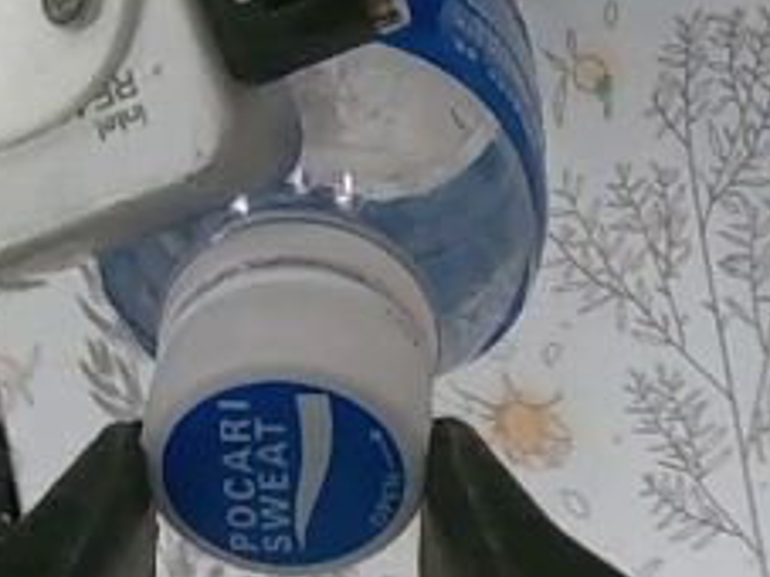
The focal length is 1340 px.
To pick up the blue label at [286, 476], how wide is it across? 24 millimeters.
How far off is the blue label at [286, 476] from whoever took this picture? 130 millimeters.
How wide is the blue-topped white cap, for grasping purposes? 27 millimeters.
